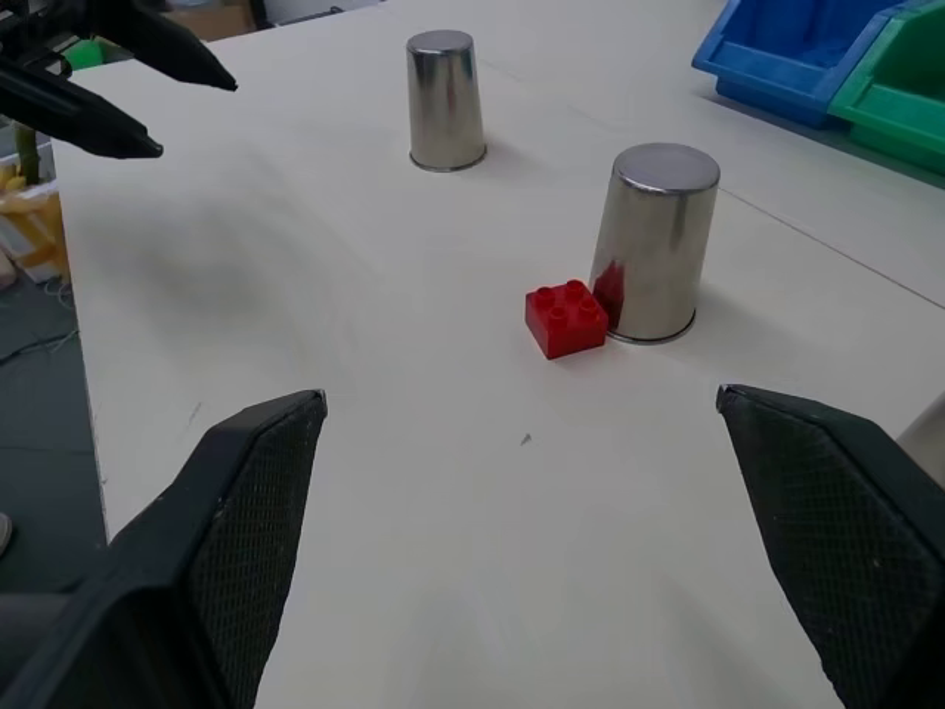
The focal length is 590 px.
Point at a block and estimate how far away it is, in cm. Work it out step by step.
Position in the image: (566, 321)
Edges: (529, 328), (602, 308)
Size in the image = √((602 − 529)² + (328 − 308)²) = 76 px
Physical size ≈ 3.6 cm
Depth = focal length × physical size ÷ size in the image = 590 × 3.6 ÷ 76 = 27.9 cm
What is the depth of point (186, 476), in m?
0.069
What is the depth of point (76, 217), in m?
0.396
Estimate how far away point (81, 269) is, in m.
0.353
